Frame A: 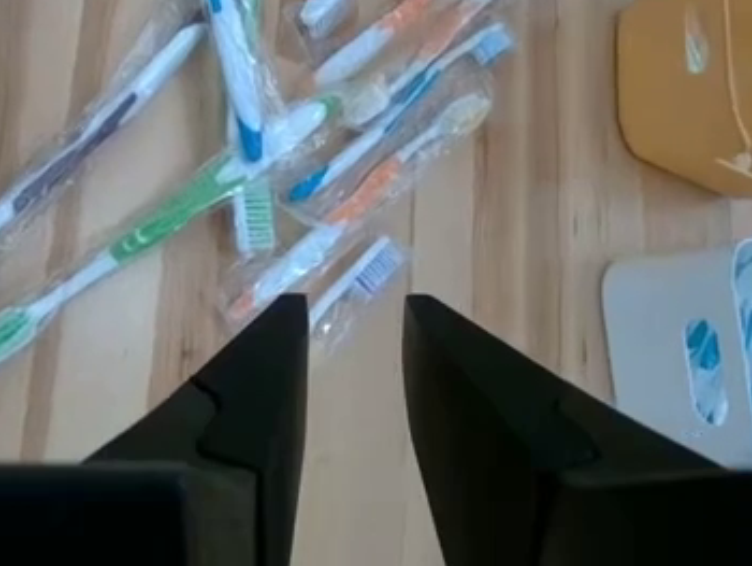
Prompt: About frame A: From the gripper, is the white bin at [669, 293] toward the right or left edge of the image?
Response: Right

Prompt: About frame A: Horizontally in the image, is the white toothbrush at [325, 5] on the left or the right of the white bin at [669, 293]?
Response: Left

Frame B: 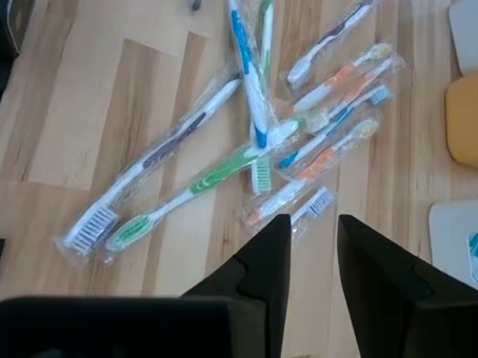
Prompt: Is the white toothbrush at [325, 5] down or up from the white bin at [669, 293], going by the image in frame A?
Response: Up

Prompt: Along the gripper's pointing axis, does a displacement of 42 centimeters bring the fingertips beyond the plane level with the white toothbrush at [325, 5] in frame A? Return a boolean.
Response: True

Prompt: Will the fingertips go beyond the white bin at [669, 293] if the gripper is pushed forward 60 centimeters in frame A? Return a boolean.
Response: True

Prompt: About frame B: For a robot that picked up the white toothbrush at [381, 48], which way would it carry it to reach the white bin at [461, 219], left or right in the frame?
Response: Right

